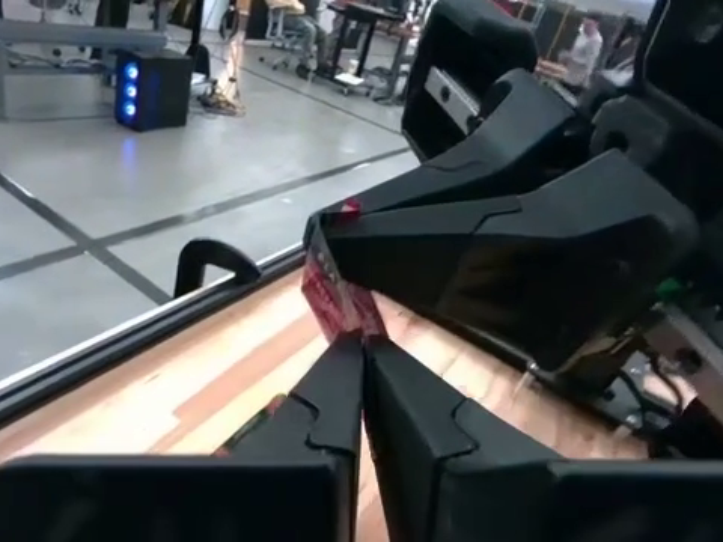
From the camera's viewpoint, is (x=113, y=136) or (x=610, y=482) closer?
(x=610, y=482)

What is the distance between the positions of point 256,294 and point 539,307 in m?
0.469

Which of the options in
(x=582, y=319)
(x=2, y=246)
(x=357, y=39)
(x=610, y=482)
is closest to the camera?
(x=610, y=482)

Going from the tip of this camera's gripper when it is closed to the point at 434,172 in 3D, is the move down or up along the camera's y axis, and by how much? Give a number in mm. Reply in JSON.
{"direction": "up", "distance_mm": 45}

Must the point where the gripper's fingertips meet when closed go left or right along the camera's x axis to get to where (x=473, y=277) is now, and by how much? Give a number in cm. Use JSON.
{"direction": "right", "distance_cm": 2.6}

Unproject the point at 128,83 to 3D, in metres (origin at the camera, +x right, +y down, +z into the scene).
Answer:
(-1.515, -1.222, 3.065)

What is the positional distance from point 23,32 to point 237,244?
1.901 metres

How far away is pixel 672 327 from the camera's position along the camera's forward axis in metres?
0.122

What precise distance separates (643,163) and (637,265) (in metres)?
0.037

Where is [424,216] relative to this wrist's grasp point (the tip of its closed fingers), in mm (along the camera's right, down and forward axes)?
(13, -33, 6)

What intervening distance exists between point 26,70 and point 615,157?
3.641 m

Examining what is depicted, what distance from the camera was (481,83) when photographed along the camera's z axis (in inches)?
7.12

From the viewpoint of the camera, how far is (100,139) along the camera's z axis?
2.951m

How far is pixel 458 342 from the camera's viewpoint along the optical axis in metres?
0.606

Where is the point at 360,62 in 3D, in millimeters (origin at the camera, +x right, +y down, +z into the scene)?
(-15, -2142, 5024)

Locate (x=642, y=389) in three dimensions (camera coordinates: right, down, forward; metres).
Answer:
(0.322, 0.136, 0.582)

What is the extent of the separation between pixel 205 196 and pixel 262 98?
2.384 metres

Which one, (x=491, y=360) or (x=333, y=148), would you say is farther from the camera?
(x=333, y=148)

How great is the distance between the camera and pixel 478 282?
0.126 meters

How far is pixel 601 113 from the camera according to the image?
0.145m

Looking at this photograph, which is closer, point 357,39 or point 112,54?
point 112,54

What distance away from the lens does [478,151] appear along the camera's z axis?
0.135m

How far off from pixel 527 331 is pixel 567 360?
1.2cm

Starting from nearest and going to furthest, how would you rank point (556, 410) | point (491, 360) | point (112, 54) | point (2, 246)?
point (556, 410), point (491, 360), point (2, 246), point (112, 54)

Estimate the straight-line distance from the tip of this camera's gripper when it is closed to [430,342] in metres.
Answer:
0.490

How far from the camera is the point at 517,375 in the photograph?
1.910ft

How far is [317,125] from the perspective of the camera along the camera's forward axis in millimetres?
4528
